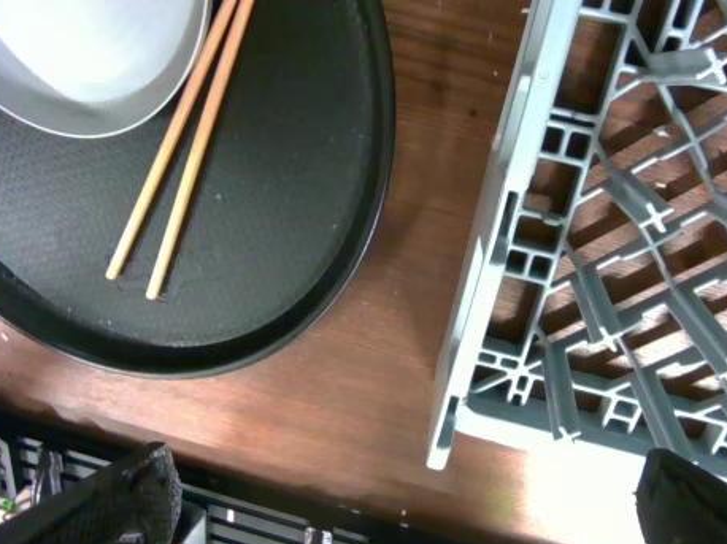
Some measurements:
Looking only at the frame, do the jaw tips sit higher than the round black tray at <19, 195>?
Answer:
no
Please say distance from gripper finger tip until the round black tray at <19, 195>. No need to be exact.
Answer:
38 cm
